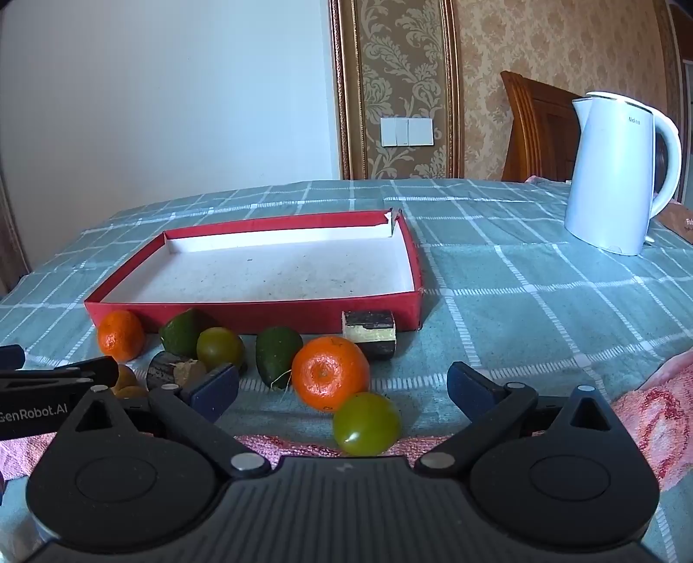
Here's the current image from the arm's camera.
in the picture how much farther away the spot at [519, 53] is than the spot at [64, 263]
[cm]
about 43.1 centimetres

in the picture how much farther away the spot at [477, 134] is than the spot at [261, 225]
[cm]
about 60.2 centimetres

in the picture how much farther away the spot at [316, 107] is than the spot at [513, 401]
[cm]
about 80.1 centimetres

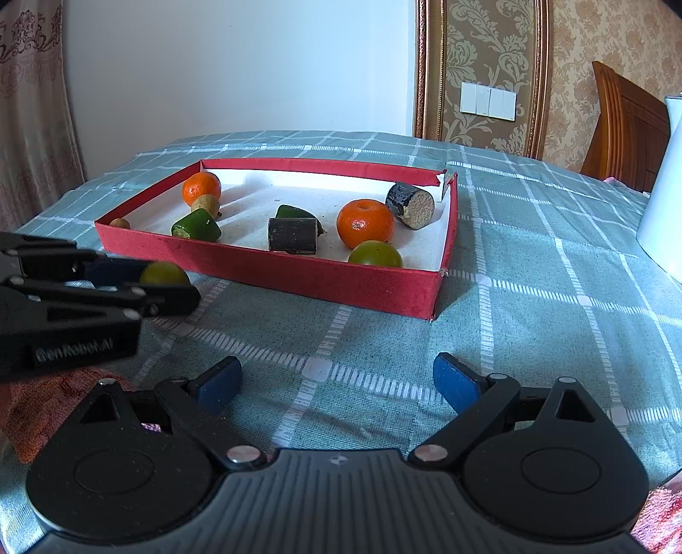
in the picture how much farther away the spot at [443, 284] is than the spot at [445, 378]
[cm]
about 8.7 centimetres

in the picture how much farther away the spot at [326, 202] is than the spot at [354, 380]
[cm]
about 16.7 centimetres

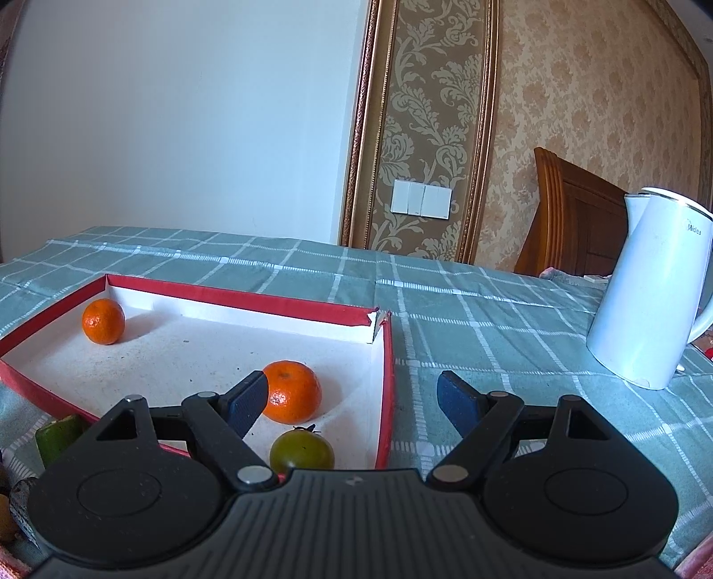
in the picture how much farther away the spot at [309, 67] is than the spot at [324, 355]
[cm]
about 45.8 centimetres

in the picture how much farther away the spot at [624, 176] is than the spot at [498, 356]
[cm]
about 76.3 centimetres

